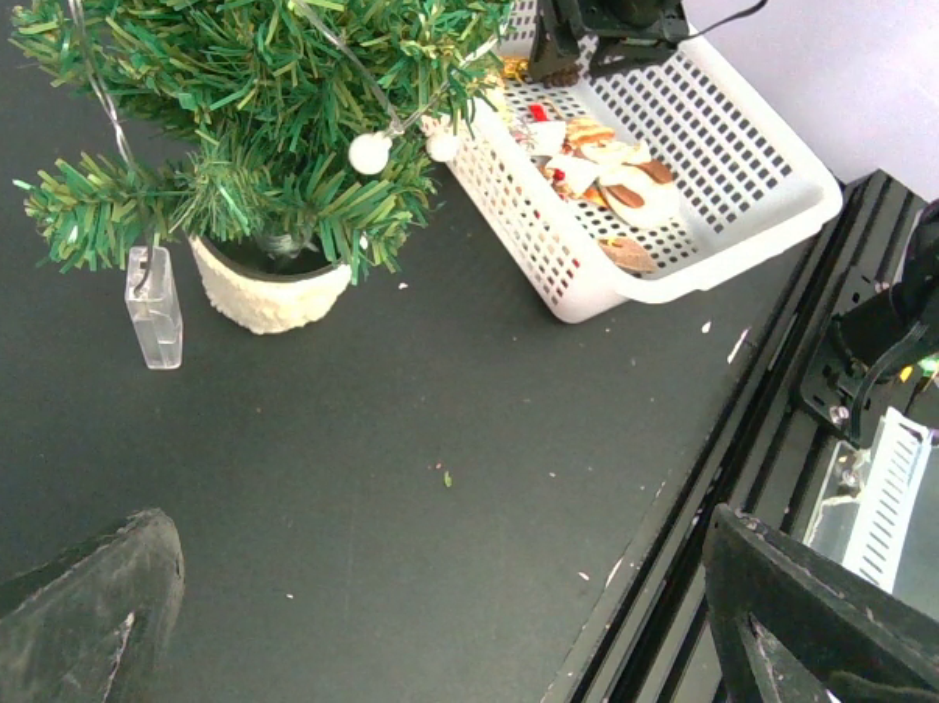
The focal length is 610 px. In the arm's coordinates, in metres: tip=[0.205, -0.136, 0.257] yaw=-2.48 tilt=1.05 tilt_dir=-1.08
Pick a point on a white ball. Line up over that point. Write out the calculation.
White ball: at (369, 150)
Spot straight below the gripper: (304, 666)
Error right in the image ≈ -0.013 m, ignoring height (the point only appears right of the landing spot because of the viewpoint)
Error up in the image ≈ 0.161 m
Image right, in the arm's axes = (cos(yaw), sin(yaw)) = (cos(-2.48), sin(-2.48)) = (-0.789, -0.614)
Image up, in the arm's axes = (-sin(yaw), cos(yaw)) = (0.614, -0.789)
Move = error right × image right + error up × image up = -0.013 × (-0.789, -0.614) + 0.161 × (0.614, -0.789) = (0.109, -0.119) m
New position = tip + move = (0.205, -0.136) + (0.109, -0.119) = (0.314, -0.255) m
Length of the move = √(0.109² + (-0.119)²) = 0.161 m
Already lined up (within 0.02 m)? 0.161 ≥ 0.02, so no
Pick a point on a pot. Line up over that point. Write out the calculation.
Pot: at (270, 305)
Spot straight below the gripper: (304, 666)
Error right in the image ≈ -0.046 m
Error up in the image ≈ 0.175 m
Image right, in the arm's axes = (cos(yaw), sin(yaw)) = (cos(-2.48), sin(-2.48)) = (-0.789, -0.614)
Image up, in the arm's axes = (-sin(yaw), cos(yaw)) = (0.614, -0.789)
Move = error right × image right + error up × image up = -0.046 × (-0.789, -0.614) + 0.175 × (0.614, -0.789) = (0.144, -0.110) m
New position = tip + move = (0.205, -0.136) + (0.144, -0.110) = (0.349, -0.246) m
Length of the move = √(0.144² + (-0.110)²) = 0.181 m
Already lined up (within 0.02 m)? 0.181 ≥ 0.02, so no
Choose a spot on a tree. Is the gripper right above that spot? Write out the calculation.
Tree: at (203, 50)
Spot straight below the gripper: (304, 666)
Error right in the image ≈ -0.073 m
Error up in the image ≈ 0.163 m
Image right, in the arm's axes = (cos(yaw), sin(yaw)) = (cos(-2.48), sin(-2.48)) = (-0.789, -0.614)
Image up, in the arm's axes = (-sin(yaw), cos(yaw)) = (0.614, -0.789)
Move = error right × image right + error up × image up = -0.073 × (-0.789, -0.614) + 0.163 × (0.614, -0.789) = (0.158, -0.084) m
New position = tip + move = (0.205, -0.136) + (0.158, -0.084) = (0.363, -0.220) m
Length of the move = √(0.158² + (-0.084)²) = 0.179 m
Lined up (within 0.02 m)? 0.179 ≥ 0.02, so no
